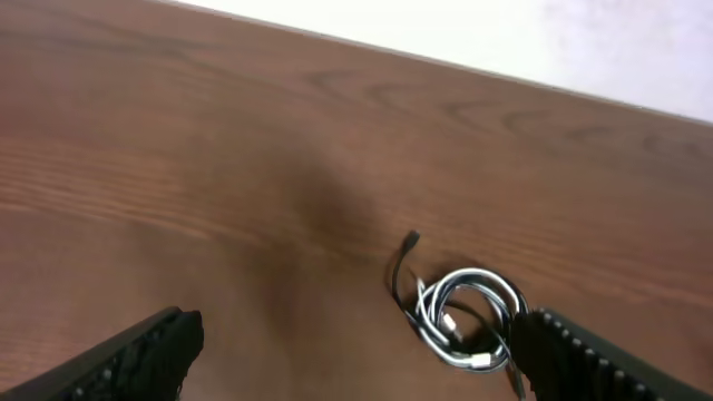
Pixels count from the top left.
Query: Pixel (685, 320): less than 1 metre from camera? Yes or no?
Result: yes
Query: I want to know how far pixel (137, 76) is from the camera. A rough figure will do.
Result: 0.44 metres
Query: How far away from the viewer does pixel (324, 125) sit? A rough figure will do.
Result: 0.46 metres
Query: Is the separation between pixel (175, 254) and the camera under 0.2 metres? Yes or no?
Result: no
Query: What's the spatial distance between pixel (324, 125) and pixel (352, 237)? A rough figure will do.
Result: 0.16 metres
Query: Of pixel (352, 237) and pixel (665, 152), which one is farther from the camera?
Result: pixel (665, 152)
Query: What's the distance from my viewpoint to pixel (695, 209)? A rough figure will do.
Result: 0.52 metres
